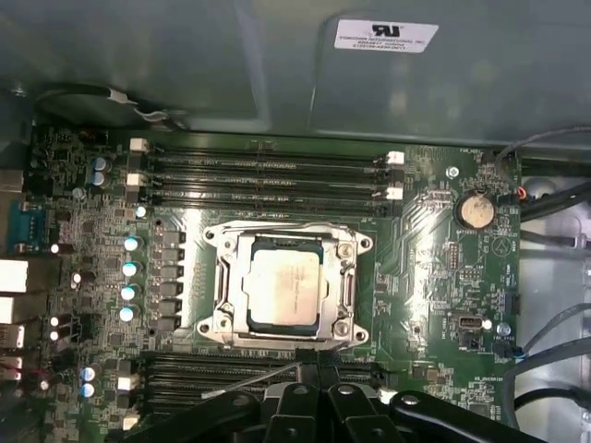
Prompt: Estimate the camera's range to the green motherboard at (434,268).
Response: 0.226 m

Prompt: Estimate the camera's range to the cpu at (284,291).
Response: 0.216 m

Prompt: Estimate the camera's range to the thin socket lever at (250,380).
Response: 0.215 m

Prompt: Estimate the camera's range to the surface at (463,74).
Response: 0.137 m

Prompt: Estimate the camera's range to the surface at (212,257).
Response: 0.224 m

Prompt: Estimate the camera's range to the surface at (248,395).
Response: 0.107 m

